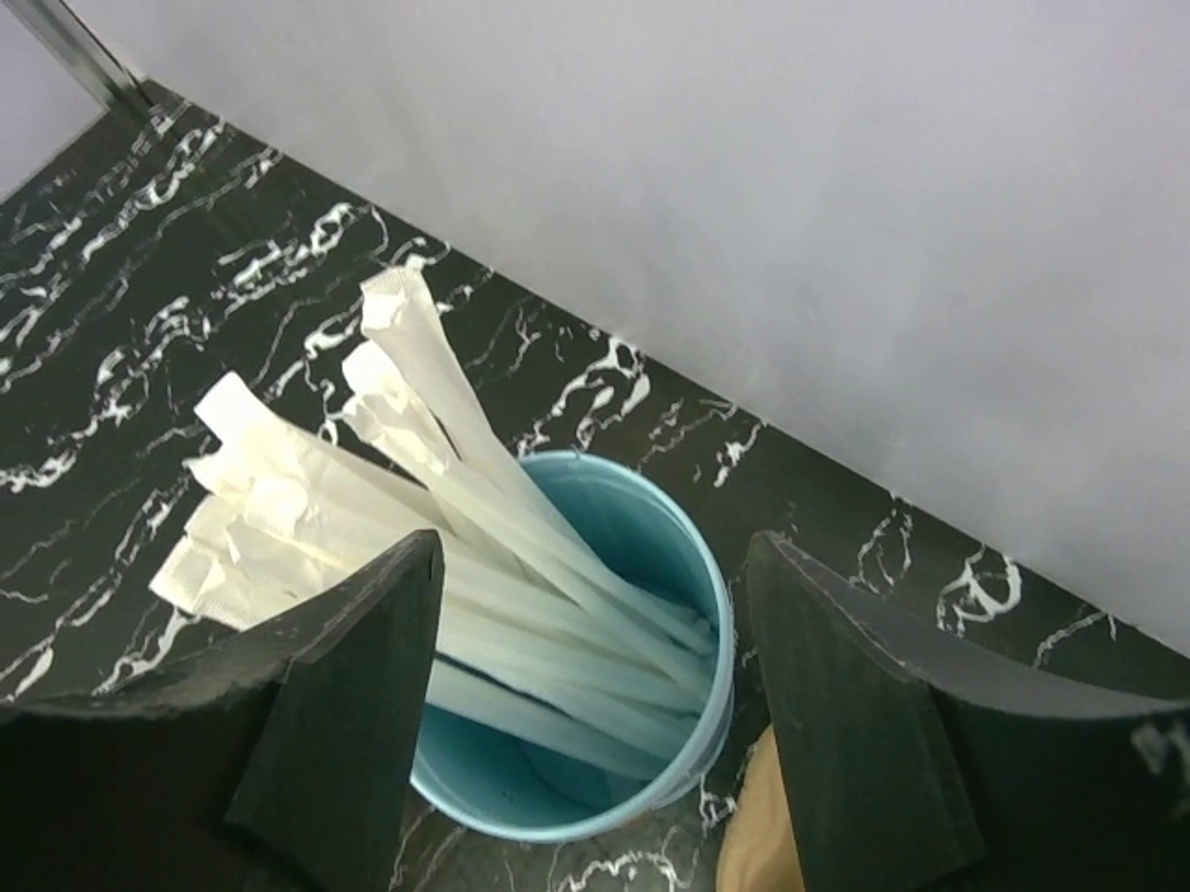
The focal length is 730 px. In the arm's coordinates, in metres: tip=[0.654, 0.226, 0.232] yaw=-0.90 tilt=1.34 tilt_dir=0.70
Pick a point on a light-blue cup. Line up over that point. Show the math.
Light-blue cup: pixel (584, 803)
Spot straight below the gripper: (649, 670)
Error right in the picture ≈ -0.036 m
Error up in the picture ≈ -0.043 m
Picture right, in the arm's axes = (cos(yaw), sin(yaw)) = (cos(-0.90), sin(-0.90)) = (0.622, -0.783)
Picture up, in the arm's axes = (-sin(yaw), cos(yaw)) = (0.783, 0.622)
Move = error right * picture right + error up * picture up = -0.036 * (0.622, -0.783) + (-0.043) * (0.783, 0.622) = (-0.056, 0.001) m
New position = tip + move = (0.654, 0.226) + (-0.056, 0.001) = (0.598, 0.227) m
Distance to move = sqrt((-0.056)^2 + 0.001^2) = 0.056 m
Lined up before moving (within 0.02 m)? 0.056 >= 0.02, so no
